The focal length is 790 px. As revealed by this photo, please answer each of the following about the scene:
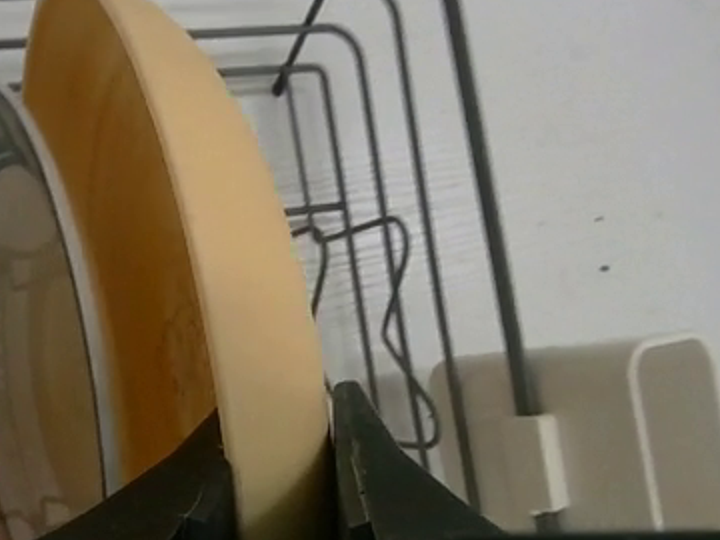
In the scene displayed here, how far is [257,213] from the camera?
0.114 meters

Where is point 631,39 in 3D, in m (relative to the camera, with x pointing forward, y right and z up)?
(0.421, 0.141, 0.120)

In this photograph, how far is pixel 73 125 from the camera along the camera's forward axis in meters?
0.201

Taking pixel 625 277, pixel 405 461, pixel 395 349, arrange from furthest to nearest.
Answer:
pixel 625 277 → pixel 395 349 → pixel 405 461

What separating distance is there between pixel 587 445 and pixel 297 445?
14.5cm

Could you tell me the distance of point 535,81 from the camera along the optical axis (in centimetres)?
39.8

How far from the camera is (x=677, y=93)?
426 mm

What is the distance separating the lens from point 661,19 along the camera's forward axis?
1.405 feet

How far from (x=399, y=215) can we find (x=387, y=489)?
0.920ft

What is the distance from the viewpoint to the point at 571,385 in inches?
9.07

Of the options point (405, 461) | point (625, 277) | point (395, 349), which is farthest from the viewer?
point (625, 277)

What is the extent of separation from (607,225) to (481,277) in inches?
3.01

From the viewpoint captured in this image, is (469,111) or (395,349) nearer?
(469,111)

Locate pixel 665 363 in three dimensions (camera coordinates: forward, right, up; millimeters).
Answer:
(239, 91, -28)

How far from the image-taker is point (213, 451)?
0.105 m

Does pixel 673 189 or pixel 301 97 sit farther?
pixel 673 189

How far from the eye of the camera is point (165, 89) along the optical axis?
11.9 cm

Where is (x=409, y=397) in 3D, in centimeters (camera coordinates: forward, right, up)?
(33.8, 2.1, -5.4)

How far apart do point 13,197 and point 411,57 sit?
0.216m

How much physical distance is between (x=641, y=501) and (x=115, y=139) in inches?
6.58

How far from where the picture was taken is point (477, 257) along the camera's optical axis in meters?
0.377

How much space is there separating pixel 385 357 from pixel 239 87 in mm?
135

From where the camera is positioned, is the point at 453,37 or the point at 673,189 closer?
the point at 453,37
